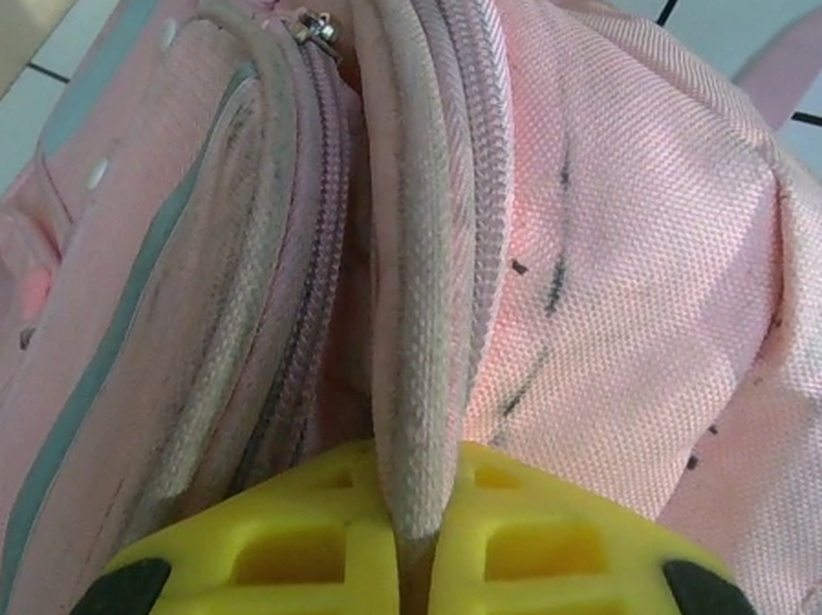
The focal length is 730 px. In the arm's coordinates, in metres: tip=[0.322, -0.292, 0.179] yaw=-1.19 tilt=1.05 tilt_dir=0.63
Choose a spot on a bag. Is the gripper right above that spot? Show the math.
Bag: at (440, 207)
Where the gripper would land: (603, 581)
Gap right in the image: about 0.017 m (as if seen from straight overhead; perspective puts the point's pixel left of the landing spot)
Gap up in the image: about 0.022 m
Image right, in the arm's axes = (cos(yaw), sin(yaw)) = (cos(-1.19), sin(-1.19)) = (0.372, -0.928)
Image up, in the arm's axes = (-sin(yaw), cos(yaw)) = (0.928, 0.372)
Move = gap right * image right + gap up * image up = 0.017 * (0.372, -0.928) + 0.022 * (0.928, 0.372) = (0.027, -0.008) m
New position = tip + move = (0.322, -0.292) + (0.027, -0.008) = (0.349, -0.300) m
Length of the move = sqrt(0.027^2 + (-0.008)^2) = 0.028 m
Lined up (within 0.02 m)? 0.028 >= 0.02, so no
